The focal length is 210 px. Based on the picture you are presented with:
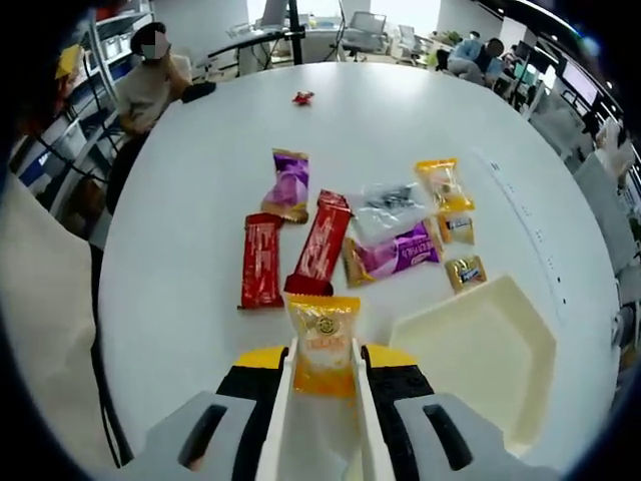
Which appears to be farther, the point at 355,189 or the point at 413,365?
the point at 355,189

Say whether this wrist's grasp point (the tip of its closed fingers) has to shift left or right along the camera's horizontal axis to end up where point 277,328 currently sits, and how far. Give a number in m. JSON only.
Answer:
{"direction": "left", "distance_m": 0.046}

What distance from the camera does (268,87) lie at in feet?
1.091

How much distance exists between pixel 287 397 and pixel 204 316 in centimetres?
12.1

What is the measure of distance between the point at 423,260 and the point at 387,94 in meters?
0.339

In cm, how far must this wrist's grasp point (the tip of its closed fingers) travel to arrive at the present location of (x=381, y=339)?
3.6

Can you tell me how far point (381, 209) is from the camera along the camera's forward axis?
17.9 centimetres

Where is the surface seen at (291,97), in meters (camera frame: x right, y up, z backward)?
(-0.057, 0.264, -0.301)

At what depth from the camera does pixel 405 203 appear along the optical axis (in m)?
0.182

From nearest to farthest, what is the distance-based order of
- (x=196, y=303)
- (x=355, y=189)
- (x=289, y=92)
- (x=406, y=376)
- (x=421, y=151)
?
(x=406, y=376) < (x=196, y=303) < (x=355, y=189) < (x=421, y=151) < (x=289, y=92)

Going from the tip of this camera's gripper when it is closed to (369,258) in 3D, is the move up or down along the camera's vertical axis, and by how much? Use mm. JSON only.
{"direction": "up", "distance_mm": 48}

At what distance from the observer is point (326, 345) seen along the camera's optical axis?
11.5 centimetres

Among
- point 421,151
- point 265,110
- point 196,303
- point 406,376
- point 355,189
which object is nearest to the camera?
point 406,376

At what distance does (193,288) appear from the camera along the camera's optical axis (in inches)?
6.23

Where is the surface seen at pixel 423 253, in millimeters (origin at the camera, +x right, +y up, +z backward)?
(80, -4, -159)

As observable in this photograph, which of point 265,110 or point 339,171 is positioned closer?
point 339,171

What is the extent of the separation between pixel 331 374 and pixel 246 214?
154 millimetres

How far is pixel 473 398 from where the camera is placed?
4.30 inches

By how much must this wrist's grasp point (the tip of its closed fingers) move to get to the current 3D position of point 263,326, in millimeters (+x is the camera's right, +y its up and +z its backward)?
(-57, -3, -19)

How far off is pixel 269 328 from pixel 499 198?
305 mm

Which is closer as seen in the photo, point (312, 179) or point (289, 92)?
point (312, 179)

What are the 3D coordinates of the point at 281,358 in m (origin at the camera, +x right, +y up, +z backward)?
(-0.020, -0.053, -0.090)

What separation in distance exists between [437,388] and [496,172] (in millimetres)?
302

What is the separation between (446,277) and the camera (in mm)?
162

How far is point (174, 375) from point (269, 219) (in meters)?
0.166

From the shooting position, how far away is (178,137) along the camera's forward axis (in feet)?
0.883

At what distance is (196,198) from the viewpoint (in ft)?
0.661
